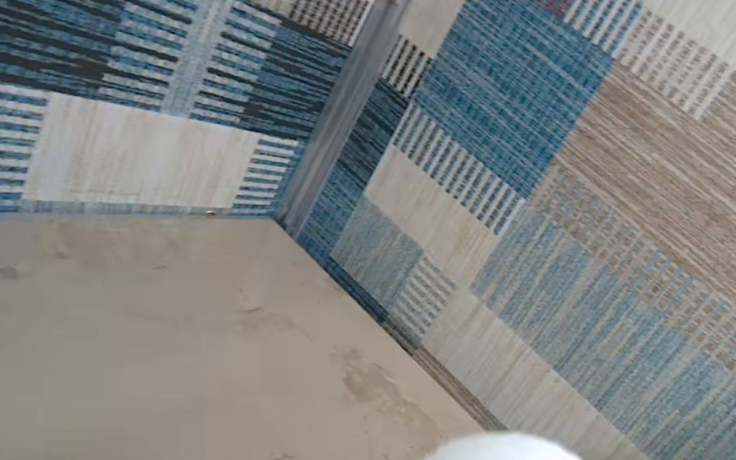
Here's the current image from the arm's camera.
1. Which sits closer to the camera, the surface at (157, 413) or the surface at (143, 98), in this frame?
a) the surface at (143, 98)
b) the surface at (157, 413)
b
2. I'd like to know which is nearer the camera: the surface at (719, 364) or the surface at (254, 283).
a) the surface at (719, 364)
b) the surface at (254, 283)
a
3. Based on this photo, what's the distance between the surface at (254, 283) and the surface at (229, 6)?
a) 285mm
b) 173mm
a
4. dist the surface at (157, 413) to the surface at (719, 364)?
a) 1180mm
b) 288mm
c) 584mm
c
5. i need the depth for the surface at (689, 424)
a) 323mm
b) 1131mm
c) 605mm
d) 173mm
c
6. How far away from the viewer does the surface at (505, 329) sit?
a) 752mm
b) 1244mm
a
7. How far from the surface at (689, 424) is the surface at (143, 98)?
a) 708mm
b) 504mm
a
